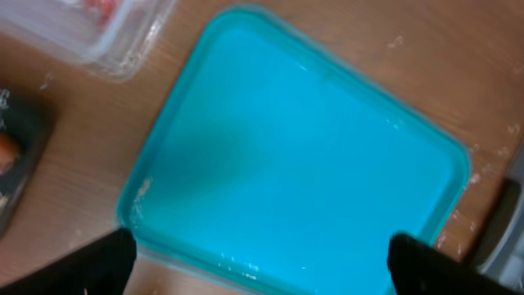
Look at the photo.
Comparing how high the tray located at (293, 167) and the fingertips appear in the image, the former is higher.
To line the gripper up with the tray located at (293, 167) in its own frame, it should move 4 centimetres right and 10 centimetres down.
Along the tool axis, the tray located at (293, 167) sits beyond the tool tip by 22 centimetres.
